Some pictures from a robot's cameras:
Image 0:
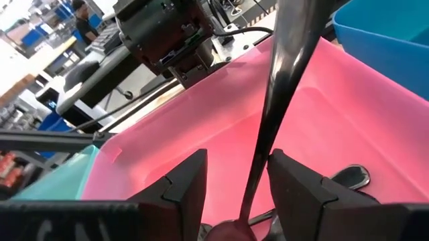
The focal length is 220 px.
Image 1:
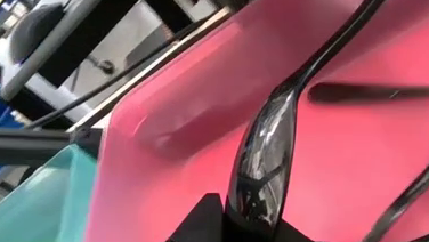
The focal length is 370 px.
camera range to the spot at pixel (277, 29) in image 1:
22.0 cm
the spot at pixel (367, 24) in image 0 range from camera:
19.3 cm
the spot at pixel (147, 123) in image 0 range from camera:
26.5 cm
